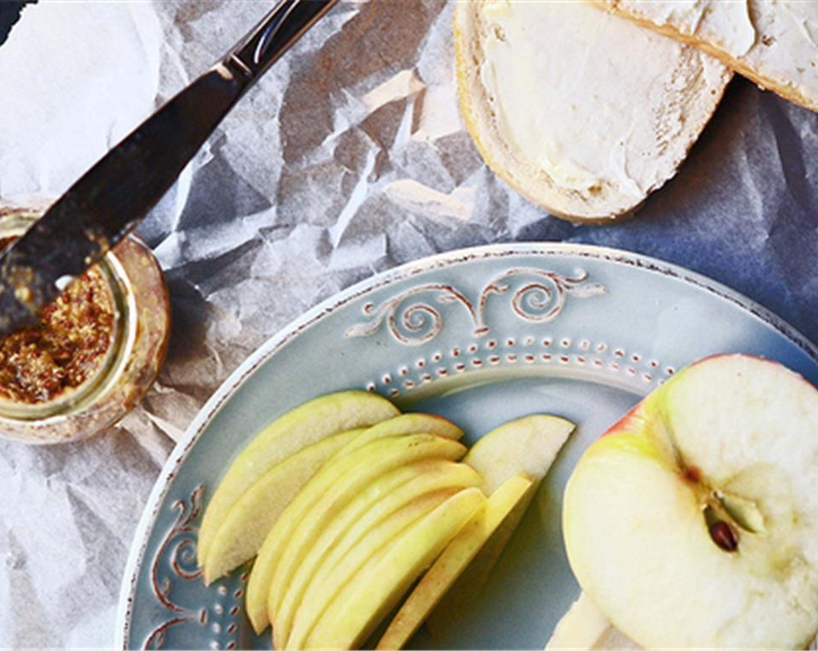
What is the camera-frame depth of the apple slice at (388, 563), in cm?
40.0
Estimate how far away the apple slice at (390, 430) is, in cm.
41.0
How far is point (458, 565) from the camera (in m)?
0.404
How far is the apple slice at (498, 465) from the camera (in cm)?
41.4
